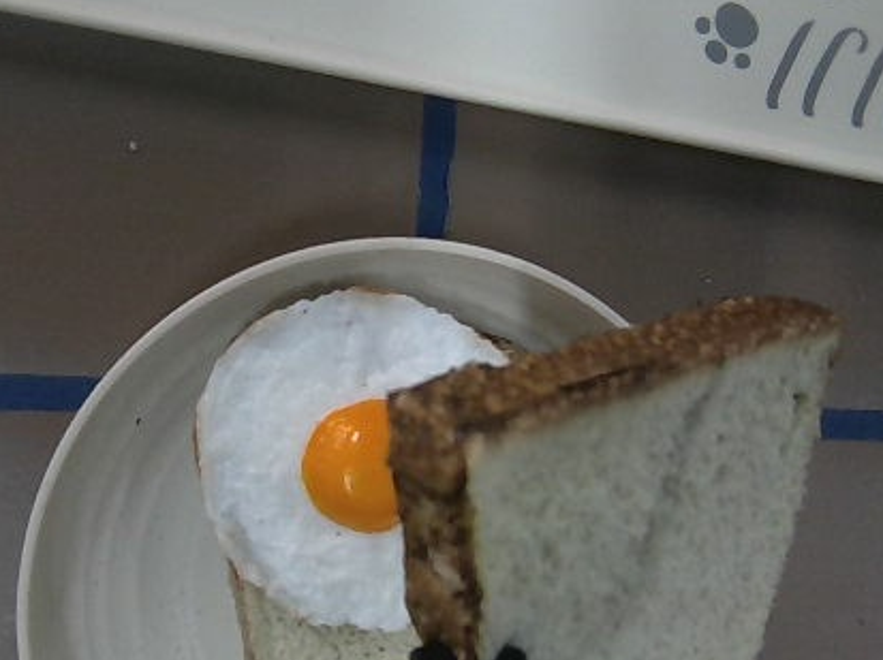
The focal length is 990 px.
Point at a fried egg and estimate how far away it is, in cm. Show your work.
Location: (291, 417)
Endpoints: (271, 597), (384, 293)
Size in pixels = sqrt((384 - 271)**2 + (597 - 293)**2) = 324 px
Actual size ~ 8.6 cm
Depth = focal length * actual size / size in pixels = 990 * 8.6 / 324 = 26.3 cm
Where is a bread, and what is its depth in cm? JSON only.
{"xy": [599, 492], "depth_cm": 15.8}
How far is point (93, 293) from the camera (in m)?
0.274
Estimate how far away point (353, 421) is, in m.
0.257
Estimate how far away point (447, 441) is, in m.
0.140
